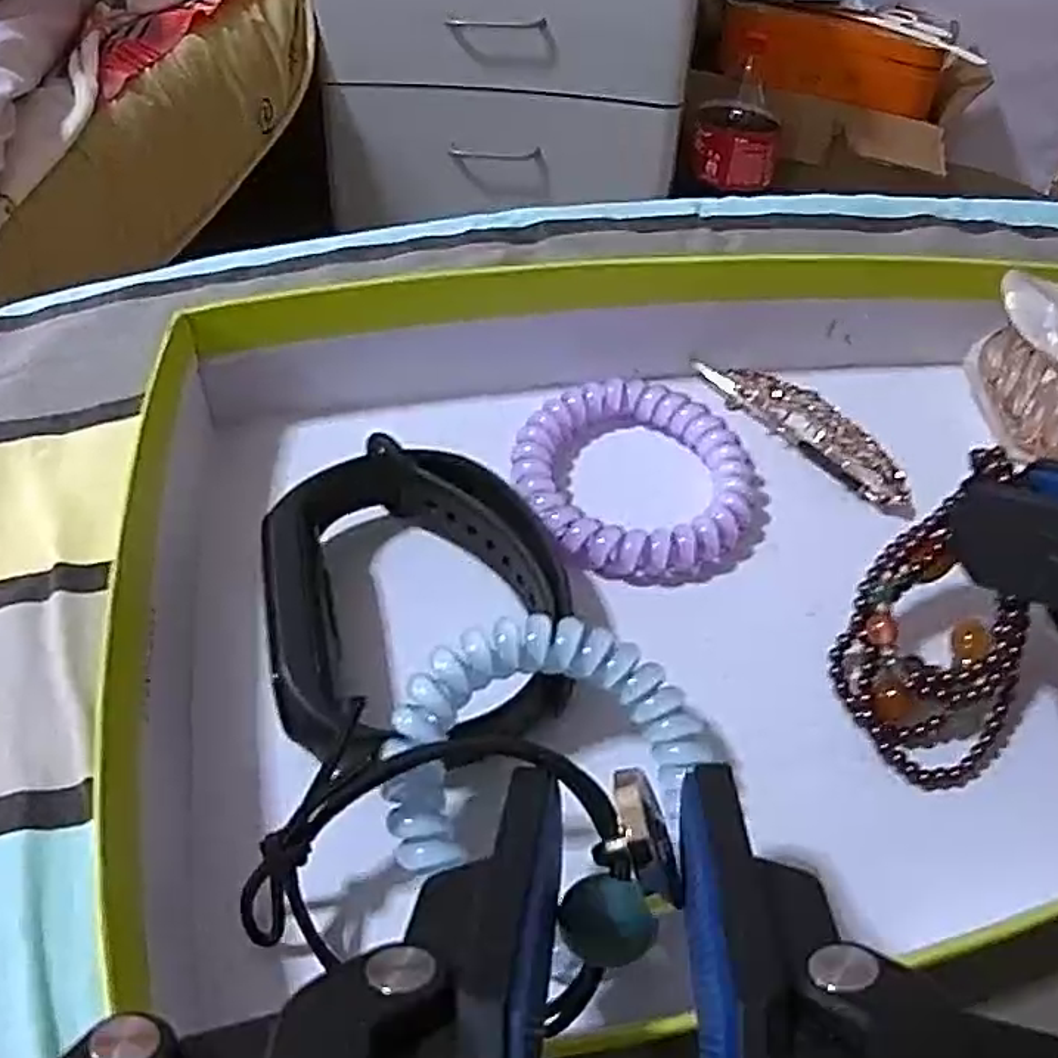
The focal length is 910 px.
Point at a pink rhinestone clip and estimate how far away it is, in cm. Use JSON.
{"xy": [815, 428], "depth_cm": 20.7}
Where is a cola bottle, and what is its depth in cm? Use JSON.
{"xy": [738, 145], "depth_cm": 95.1}
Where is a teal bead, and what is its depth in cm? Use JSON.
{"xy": [602, 911], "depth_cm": 11.4}
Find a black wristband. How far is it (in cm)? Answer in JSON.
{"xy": [390, 564], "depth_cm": 17.6}
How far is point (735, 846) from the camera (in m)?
0.10
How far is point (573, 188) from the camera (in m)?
0.93
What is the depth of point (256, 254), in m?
0.24
